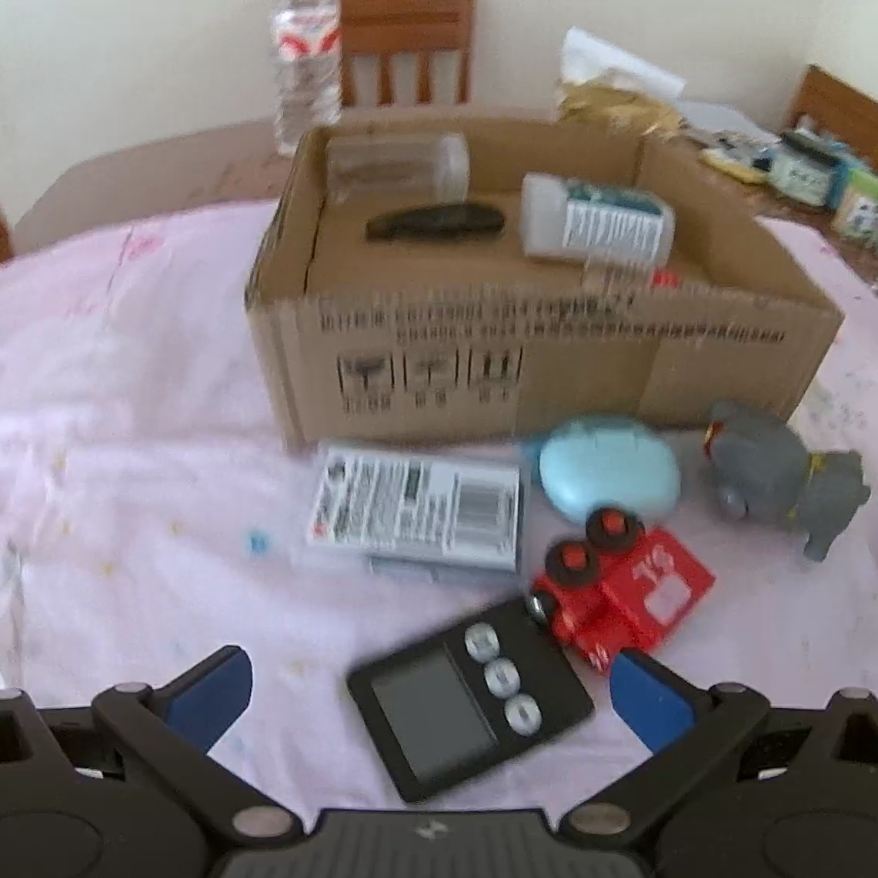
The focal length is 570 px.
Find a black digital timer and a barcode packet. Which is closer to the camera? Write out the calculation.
Black digital timer: at (465, 699), depth ≈ 17.4 cm
Barcode packet: at (380, 505), depth ≈ 21.2 cm
Depths: 17.4 < 21.2
Answer: black digital timer
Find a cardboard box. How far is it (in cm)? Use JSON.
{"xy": [380, 342], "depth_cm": 19.1}
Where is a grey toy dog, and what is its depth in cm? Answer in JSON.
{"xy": [769, 477], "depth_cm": 19.1}
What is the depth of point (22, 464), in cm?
22.9
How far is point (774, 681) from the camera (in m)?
0.18
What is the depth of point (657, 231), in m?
0.27
